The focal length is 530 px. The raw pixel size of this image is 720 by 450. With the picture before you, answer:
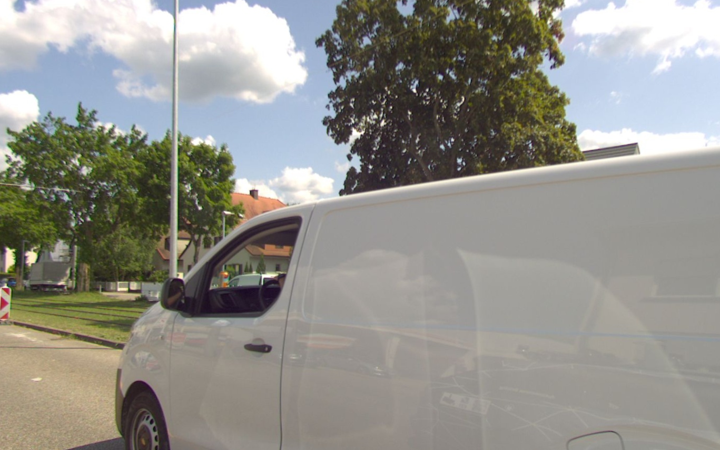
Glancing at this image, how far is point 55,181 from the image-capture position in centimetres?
4543

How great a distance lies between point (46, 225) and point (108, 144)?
640 inches

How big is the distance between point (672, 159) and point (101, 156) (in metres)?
44.5

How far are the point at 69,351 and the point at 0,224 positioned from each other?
155 feet

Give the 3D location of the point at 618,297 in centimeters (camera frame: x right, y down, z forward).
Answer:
(77, 21, 151)

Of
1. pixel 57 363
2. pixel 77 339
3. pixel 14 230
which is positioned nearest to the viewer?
pixel 57 363

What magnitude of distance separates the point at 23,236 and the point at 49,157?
45.5ft

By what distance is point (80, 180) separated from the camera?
41229mm

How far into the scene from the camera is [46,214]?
44781 mm

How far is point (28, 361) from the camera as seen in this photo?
1041 centimetres

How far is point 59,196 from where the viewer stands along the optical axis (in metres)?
46.7

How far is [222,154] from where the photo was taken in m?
31.5

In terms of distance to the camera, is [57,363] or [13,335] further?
[13,335]

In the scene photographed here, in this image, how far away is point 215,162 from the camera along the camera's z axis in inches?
1202

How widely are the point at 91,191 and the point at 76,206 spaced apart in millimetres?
5756

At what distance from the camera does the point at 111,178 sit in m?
39.1

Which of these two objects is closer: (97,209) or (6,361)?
(6,361)

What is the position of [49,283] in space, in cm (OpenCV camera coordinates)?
(-2719, 505, 4743)

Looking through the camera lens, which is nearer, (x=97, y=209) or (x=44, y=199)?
(x=97, y=209)

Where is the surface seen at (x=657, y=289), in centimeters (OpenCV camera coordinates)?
(87, 18, 149)

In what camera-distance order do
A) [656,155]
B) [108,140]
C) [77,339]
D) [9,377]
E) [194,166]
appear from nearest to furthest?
[656,155], [9,377], [77,339], [194,166], [108,140]

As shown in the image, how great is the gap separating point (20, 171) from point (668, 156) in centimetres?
4960

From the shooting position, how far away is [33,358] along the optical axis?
10924 millimetres
